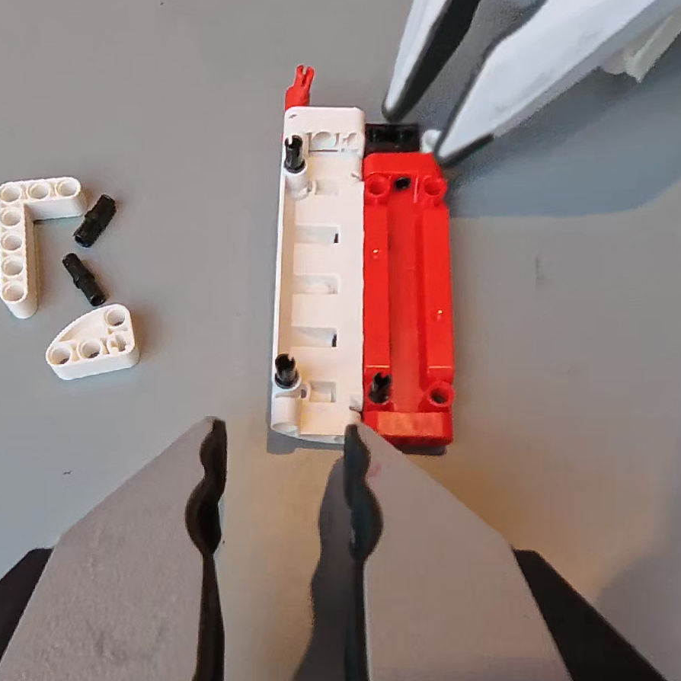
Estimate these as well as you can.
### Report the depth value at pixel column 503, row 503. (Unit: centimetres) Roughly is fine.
approx. 16 centimetres

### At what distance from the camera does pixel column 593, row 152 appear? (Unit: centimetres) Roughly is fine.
approx. 22 centimetres

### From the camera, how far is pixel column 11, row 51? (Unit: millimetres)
approx. 216 millimetres

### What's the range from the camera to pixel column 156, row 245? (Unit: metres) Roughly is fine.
approx. 0.19 metres

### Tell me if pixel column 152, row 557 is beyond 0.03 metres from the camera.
yes

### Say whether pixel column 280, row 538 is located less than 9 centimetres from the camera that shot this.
no

